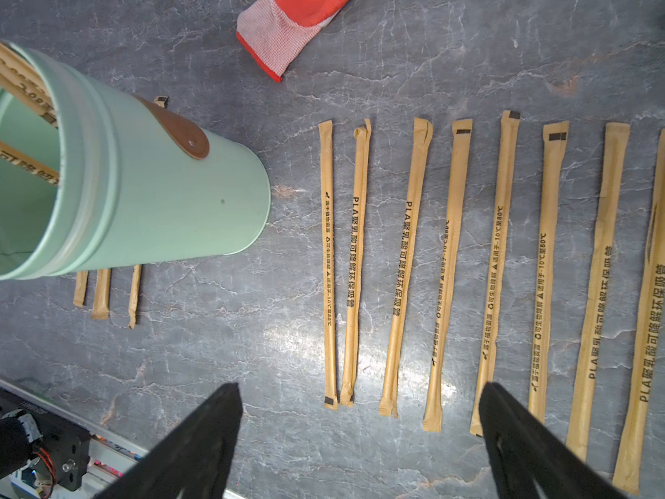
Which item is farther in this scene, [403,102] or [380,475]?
[380,475]

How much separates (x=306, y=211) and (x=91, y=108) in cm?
15.3

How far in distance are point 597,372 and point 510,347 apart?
59mm

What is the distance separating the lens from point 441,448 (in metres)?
0.230

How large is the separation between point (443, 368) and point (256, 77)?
297 millimetres

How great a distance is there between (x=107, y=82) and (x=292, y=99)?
23.6cm

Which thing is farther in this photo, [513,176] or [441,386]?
[441,386]

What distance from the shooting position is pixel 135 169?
15.4 centimetres

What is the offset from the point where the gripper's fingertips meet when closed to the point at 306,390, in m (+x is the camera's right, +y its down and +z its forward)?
(-0.032, 0.075, 0.174)

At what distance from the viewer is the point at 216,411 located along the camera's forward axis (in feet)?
0.290

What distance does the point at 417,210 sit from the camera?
0.730 ft

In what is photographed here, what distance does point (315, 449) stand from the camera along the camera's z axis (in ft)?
0.887

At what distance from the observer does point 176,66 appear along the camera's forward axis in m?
0.302

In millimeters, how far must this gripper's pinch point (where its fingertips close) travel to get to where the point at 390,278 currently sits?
149

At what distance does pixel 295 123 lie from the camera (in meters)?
0.259

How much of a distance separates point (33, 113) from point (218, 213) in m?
0.099

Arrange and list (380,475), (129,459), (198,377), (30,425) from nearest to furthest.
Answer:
(380,475), (198,377), (129,459), (30,425)

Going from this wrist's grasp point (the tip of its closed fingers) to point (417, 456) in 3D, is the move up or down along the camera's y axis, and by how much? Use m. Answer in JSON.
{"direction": "down", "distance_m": 0.116}

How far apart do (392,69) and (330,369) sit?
24.7 centimetres

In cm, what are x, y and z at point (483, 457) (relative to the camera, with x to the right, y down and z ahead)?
(12.2, 15.6, 21.9)

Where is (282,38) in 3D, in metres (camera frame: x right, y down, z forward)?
(-0.044, -0.177, 0.252)

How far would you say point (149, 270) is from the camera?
1.079ft

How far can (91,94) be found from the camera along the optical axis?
0.145m

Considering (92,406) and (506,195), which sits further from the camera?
(92,406)

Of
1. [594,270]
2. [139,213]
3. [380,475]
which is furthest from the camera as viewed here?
[380,475]

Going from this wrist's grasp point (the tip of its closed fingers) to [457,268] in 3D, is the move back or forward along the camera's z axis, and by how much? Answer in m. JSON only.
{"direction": "forward", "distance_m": 0.122}

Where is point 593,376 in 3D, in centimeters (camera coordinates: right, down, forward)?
(18.6, 8.5, 18.5)
